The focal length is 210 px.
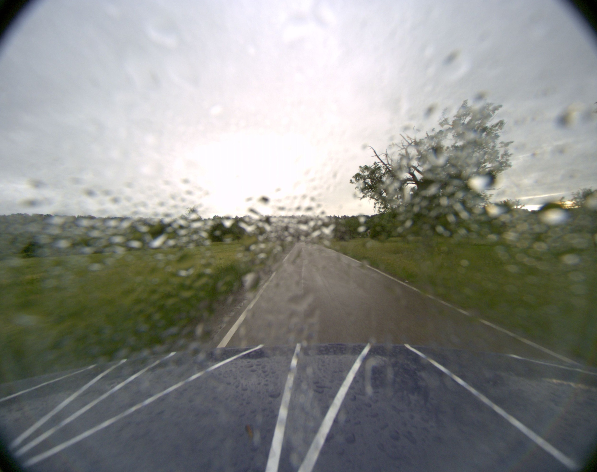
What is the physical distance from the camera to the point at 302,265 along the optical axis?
11143mm

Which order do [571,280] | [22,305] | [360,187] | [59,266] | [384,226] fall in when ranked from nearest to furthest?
[22,305] → [571,280] → [59,266] → [360,187] → [384,226]

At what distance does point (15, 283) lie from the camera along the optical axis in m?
6.92

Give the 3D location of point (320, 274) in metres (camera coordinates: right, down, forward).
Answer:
(0.83, 1.46, 8.44)

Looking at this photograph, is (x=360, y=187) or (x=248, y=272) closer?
(x=248, y=272)

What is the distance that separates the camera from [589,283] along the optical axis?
5.57 m

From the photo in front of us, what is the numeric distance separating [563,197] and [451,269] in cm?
1427

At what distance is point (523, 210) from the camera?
5983cm

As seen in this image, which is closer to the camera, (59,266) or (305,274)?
(305,274)

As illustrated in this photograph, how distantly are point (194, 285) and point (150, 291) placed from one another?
46.8 inches

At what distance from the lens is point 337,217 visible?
46564 mm

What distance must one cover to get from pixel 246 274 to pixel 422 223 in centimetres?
1169

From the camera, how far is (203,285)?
576 centimetres

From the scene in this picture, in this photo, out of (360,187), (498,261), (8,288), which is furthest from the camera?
(360,187)

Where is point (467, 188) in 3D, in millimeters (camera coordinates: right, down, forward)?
(9535, -2812, 11884)

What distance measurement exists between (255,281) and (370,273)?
4.72 m

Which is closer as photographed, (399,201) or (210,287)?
(210,287)

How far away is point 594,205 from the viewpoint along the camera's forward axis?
13007 mm

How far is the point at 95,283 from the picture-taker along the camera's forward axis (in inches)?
281

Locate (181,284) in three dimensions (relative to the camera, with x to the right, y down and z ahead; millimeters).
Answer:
(-3052, 1207, 5434)

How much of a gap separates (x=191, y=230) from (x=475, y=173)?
5084cm

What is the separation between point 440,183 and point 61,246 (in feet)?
185

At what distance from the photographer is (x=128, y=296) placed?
4.31 meters
